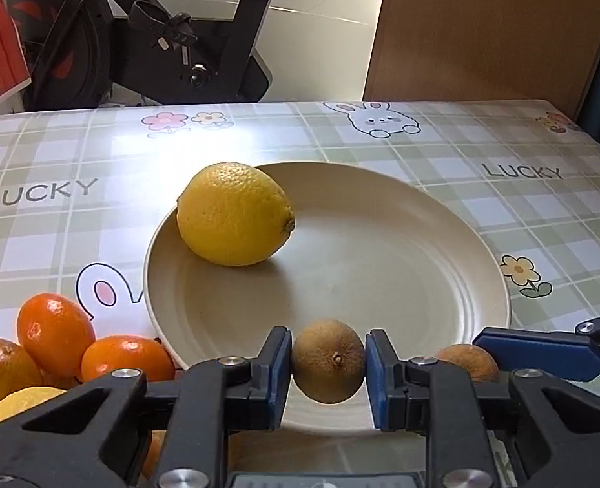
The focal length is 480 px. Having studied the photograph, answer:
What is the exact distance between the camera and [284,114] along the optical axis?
1.419ft

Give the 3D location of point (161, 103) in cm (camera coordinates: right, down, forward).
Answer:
(-34.2, -33.8, 111.2)

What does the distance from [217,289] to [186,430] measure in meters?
0.179

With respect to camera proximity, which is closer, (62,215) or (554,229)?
(62,215)

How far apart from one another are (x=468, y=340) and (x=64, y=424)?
204mm

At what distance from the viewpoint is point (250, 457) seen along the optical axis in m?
0.190

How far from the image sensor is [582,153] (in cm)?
45.3

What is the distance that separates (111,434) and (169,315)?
15.0cm

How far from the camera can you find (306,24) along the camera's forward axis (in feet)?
3.783

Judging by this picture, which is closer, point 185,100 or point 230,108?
point 230,108

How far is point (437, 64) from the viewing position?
59.9 cm

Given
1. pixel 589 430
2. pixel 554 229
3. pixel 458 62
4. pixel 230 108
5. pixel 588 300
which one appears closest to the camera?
pixel 589 430

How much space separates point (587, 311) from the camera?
275mm

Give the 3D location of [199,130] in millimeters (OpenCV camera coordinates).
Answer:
(-86, -94, 394)

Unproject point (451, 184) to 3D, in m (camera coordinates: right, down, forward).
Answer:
(0.120, -0.047, 0.369)

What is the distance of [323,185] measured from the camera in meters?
0.315

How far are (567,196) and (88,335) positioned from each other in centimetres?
38.7

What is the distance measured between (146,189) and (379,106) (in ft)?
0.861

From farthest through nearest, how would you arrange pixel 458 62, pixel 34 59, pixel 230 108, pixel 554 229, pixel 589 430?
pixel 34 59 > pixel 458 62 > pixel 230 108 > pixel 554 229 > pixel 589 430

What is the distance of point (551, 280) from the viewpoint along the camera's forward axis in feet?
0.966

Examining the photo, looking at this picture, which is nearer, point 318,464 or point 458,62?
point 318,464

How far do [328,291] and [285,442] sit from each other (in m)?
0.093

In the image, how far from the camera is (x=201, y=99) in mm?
1056
